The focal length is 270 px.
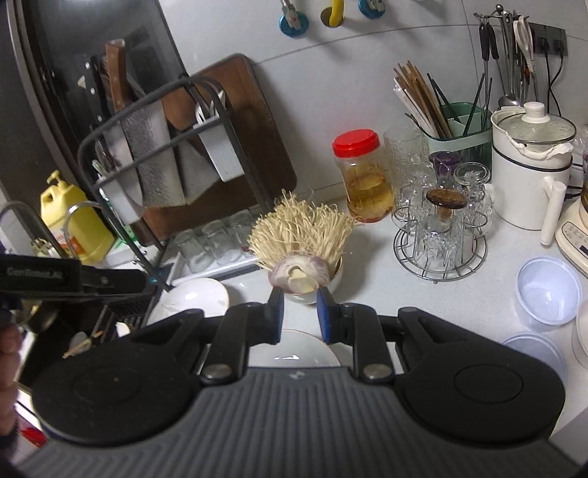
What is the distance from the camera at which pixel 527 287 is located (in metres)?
0.293

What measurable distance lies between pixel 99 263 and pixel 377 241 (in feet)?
2.815

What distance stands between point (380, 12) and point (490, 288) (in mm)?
520

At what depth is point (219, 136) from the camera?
0.390 meters

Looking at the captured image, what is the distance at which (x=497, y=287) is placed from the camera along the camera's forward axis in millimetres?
322

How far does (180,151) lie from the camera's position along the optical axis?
0.405 meters

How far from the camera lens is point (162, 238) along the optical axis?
1.903ft

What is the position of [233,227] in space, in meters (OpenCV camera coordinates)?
(-0.131, 0.003, 0.543)

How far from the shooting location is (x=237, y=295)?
49.2 cm

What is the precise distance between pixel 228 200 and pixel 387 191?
0.319 meters

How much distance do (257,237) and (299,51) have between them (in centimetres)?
35.9

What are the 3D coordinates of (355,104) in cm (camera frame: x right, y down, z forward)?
(11.8, -24.5, 50.5)

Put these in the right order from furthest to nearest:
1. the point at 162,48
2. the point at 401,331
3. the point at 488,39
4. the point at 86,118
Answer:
the point at 86,118 > the point at 162,48 > the point at 488,39 > the point at 401,331

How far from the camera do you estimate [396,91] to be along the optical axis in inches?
16.11

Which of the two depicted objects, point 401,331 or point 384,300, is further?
point 384,300

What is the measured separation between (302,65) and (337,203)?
318 mm

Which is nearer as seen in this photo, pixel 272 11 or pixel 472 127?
pixel 272 11

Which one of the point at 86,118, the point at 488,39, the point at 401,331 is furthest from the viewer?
the point at 86,118

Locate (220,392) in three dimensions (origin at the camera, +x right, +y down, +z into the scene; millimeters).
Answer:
(-16, 35, 48)

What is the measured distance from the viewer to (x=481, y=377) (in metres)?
0.045

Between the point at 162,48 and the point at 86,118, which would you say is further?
the point at 86,118

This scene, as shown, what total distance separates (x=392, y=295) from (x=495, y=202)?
0.924 ft

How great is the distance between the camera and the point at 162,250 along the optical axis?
57.2 cm
